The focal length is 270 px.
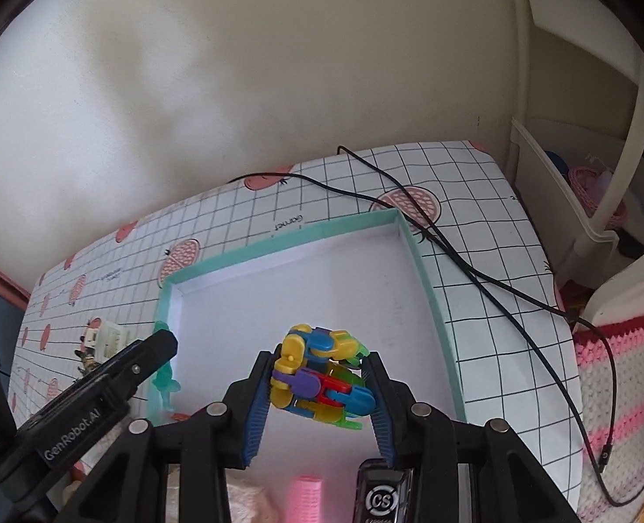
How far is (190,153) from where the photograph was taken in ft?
1.21

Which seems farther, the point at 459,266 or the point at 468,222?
the point at 468,222

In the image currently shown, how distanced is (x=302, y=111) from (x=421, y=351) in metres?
0.32

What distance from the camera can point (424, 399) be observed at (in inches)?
5.75

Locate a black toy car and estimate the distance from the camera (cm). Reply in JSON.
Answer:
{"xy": [380, 500], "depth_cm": 9.7}

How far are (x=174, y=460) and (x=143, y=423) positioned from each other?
15 millimetres

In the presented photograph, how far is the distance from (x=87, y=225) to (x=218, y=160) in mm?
418

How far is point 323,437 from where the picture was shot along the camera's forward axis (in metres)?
0.15

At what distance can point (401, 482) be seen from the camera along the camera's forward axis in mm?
103

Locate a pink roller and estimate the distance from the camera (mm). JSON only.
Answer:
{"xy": [307, 509], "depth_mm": 106}

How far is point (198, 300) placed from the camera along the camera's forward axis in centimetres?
24.2

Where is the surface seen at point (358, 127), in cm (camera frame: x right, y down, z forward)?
(5.0, -18.7, 34.0)

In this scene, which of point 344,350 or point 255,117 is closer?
point 344,350

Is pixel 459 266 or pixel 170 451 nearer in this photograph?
pixel 170 451

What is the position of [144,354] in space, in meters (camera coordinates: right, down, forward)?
(-0.098, 0.049, 0.118)

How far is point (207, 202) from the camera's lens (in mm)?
333

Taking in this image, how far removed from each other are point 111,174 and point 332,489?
1.869ft

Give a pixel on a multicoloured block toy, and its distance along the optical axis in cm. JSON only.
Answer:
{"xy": [322, 386], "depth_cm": 9.3}

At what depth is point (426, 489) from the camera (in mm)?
42

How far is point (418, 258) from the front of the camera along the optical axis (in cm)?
17.7
